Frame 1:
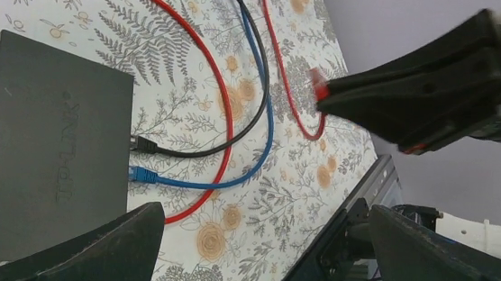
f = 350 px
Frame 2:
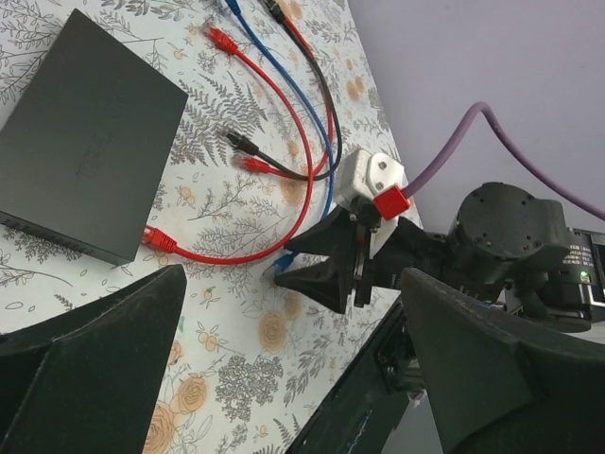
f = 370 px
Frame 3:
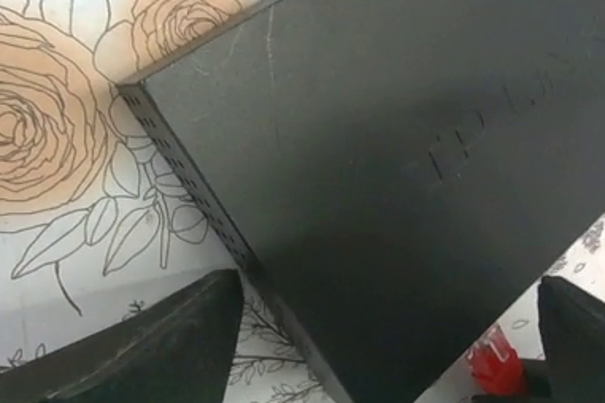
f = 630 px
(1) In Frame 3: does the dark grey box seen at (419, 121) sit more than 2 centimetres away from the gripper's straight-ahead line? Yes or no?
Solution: Yes.
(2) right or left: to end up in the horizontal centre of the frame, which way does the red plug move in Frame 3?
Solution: Left.
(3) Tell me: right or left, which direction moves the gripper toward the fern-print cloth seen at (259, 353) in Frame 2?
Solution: Left.
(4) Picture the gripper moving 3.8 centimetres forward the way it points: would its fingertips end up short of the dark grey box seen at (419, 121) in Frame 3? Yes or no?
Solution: No.
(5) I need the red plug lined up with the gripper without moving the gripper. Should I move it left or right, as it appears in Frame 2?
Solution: Right.
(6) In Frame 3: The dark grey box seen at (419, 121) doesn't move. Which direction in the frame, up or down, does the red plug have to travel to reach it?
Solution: Up.
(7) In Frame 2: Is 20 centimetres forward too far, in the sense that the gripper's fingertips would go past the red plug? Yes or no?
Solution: No.
